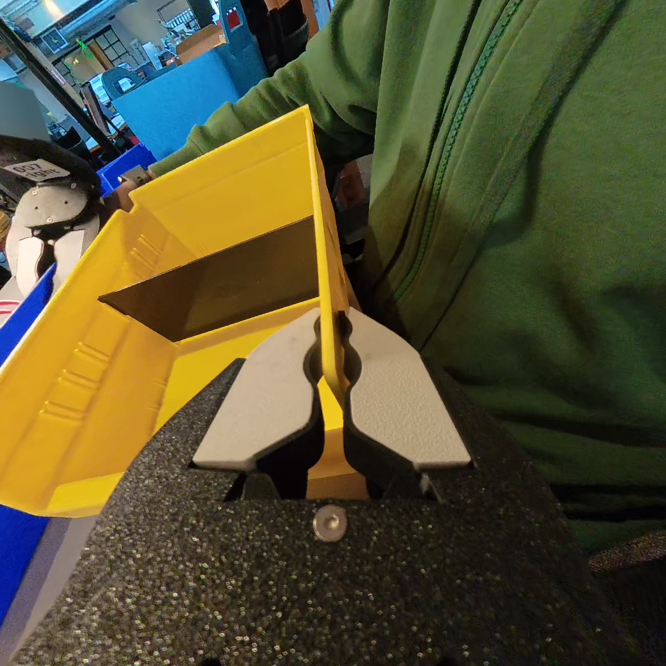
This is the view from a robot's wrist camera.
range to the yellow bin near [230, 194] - 304 millimeters
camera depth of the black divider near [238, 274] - 226 millimeters
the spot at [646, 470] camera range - 159 millimeters
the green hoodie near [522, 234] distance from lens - 141 millimeters
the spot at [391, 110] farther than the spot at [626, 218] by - 118 millimeters
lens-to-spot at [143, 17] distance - 4275 millimeters
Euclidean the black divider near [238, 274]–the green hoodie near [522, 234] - 193 millimeters
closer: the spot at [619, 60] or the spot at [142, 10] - the spot at [619, 60]
